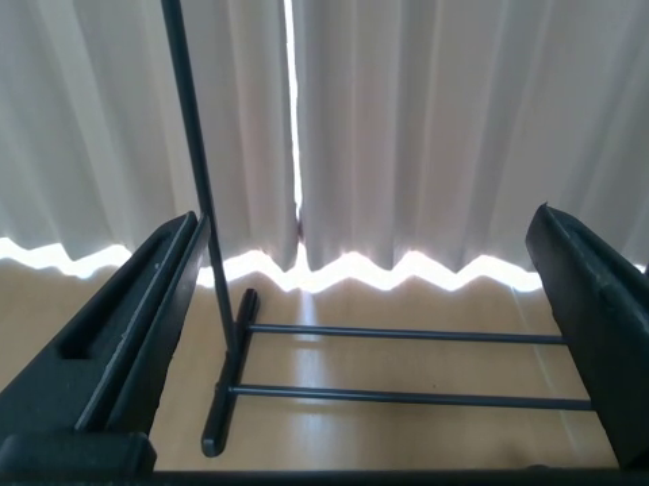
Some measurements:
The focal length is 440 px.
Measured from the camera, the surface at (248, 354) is 36.3 inches away.
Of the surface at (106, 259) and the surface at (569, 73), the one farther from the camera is the surface at (106, 259).
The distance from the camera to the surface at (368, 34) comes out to 31.1 inches.
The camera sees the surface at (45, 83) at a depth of 35.1 inches.
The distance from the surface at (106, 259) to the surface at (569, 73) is 44.8 inches.
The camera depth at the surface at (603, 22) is 29.3 inches.
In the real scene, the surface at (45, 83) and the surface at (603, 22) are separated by 41.7 inches, point to point.
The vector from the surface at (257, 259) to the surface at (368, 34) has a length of 23.2 inches.
